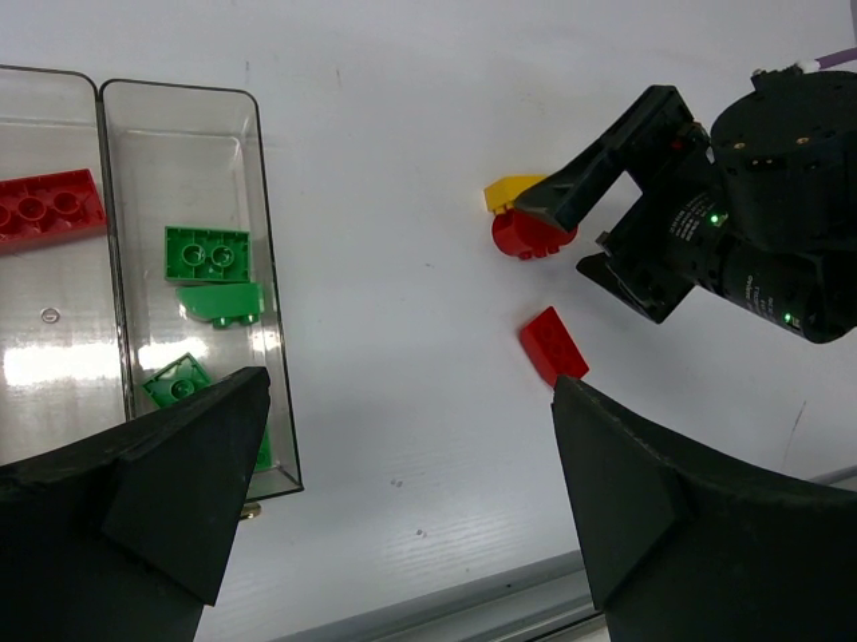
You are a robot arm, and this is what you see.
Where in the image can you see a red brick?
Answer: (x=47, y=211)
